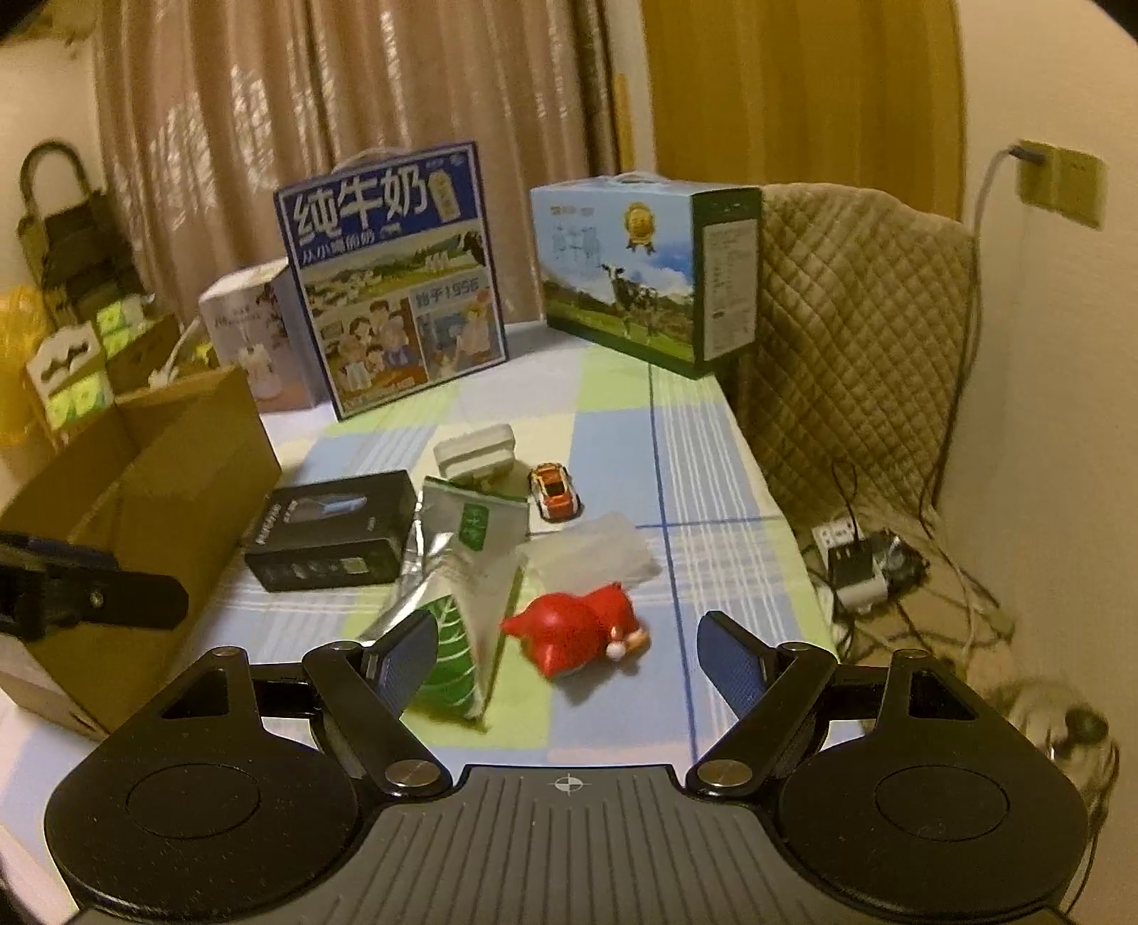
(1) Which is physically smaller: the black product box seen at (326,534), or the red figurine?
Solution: The red figurine.
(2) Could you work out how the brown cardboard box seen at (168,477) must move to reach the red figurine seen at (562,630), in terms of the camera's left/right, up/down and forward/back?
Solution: Right: 309 mm; down: 85 mm; back: 54 mm.
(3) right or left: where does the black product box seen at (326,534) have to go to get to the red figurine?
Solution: Right.
